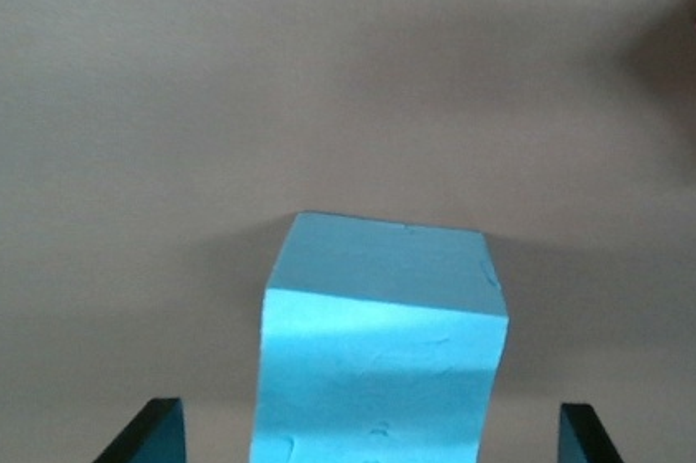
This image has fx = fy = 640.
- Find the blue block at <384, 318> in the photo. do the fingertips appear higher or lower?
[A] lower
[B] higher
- A
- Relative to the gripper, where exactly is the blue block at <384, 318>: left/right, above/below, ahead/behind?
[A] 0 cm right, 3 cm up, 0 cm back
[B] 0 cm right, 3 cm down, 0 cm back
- A
